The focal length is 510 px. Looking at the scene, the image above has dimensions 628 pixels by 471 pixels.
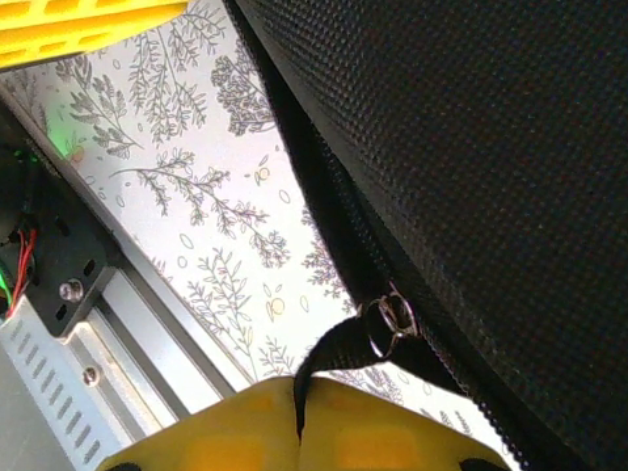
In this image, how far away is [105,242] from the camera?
0.291 metres

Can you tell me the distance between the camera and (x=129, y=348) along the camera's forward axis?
28.8cm

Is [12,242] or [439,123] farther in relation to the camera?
[12,242]

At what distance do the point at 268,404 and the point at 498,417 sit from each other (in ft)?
0.110

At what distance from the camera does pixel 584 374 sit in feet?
0.184

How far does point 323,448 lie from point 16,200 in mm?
300

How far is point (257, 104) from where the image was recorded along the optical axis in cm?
25.4

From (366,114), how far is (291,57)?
0.054ft

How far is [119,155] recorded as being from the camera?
0.296 metres

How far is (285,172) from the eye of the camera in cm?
24.5

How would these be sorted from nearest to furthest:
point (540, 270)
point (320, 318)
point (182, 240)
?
point (540, 270), point (320, 318), point (182, 240)

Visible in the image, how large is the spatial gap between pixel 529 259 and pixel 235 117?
0.723 feet

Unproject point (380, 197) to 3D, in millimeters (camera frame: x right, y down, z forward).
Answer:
(9, -5, 68)

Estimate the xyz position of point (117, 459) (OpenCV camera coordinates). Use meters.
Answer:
(-0.025, 0.028, 0.065)

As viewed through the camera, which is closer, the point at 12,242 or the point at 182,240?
the point at 182,240

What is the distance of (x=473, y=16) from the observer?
61mm

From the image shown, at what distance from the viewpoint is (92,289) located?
0.954 feet

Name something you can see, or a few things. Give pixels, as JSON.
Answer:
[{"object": "small metal ring", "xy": [391, 312]}]
